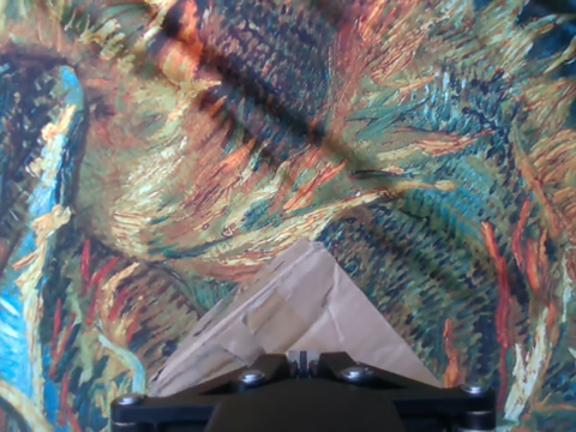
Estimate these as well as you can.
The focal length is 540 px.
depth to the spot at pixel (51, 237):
16.1 inches.
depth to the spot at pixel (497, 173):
16.4 inches.
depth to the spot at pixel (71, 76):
16.1 inches.
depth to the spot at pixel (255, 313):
9.5 inches.
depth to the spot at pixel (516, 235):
16.4 inches.
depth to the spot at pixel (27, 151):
16.0 inches.
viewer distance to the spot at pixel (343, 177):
15.9 inches.
